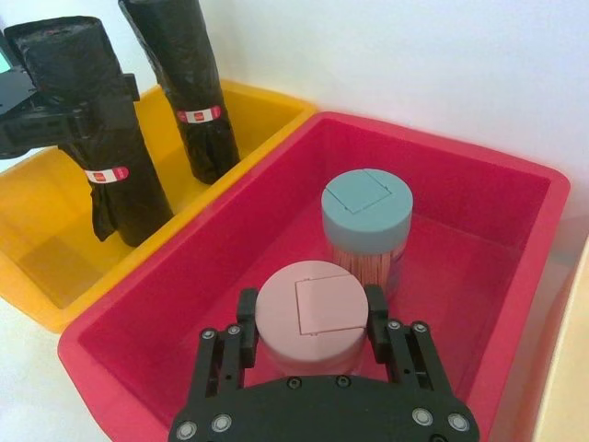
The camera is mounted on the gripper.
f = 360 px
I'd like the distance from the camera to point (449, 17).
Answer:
Roughly 20.5 centimeters from the viewpoint.
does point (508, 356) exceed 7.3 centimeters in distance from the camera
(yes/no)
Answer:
Yes.
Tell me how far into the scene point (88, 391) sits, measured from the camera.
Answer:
About 15.4 centimeters from the camera.
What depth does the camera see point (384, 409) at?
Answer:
Maybe 9.5 centimeters.
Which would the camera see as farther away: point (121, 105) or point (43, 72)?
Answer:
Point (121, 105), by depth.
